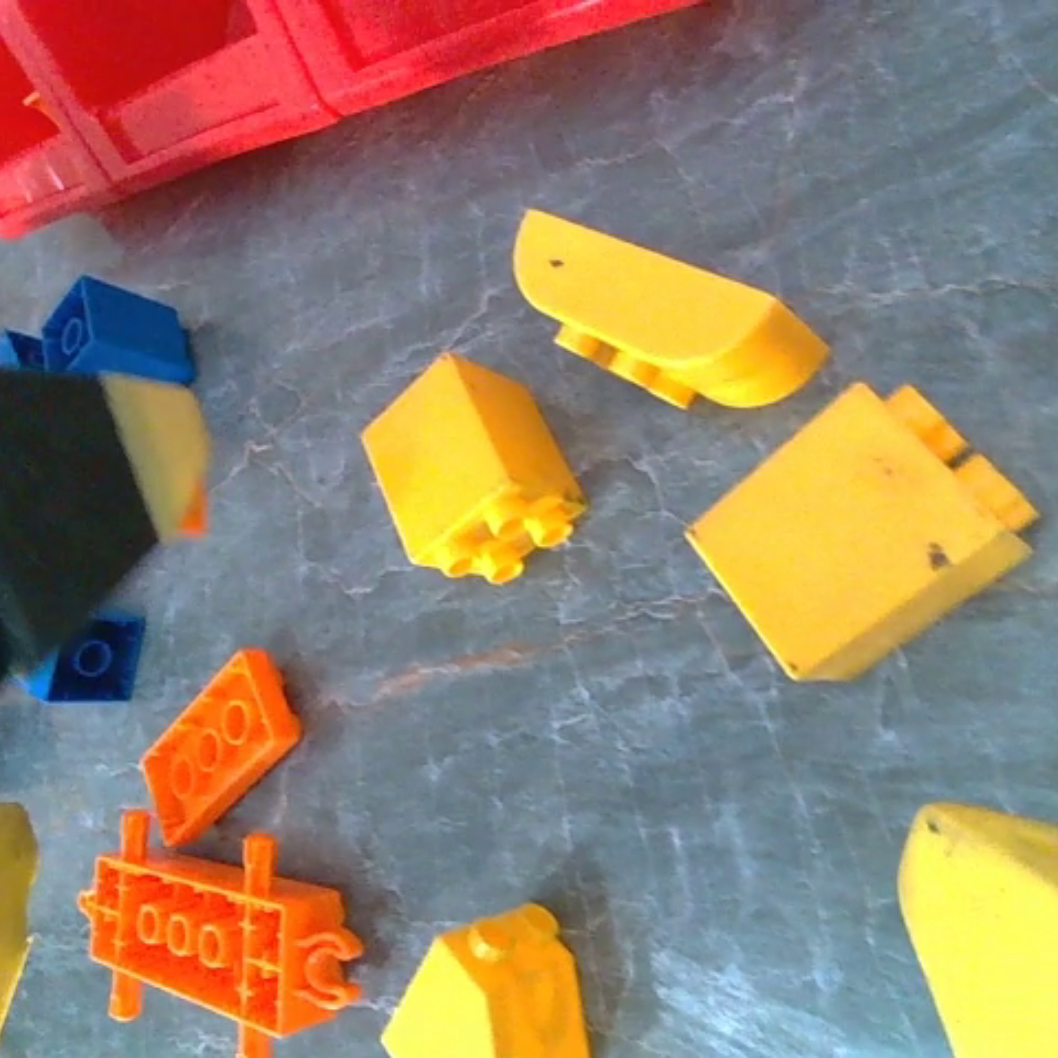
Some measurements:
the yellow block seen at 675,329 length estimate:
6.4 cm.
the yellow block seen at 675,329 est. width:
2.4 cm.
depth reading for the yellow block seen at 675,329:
15.9 cm.
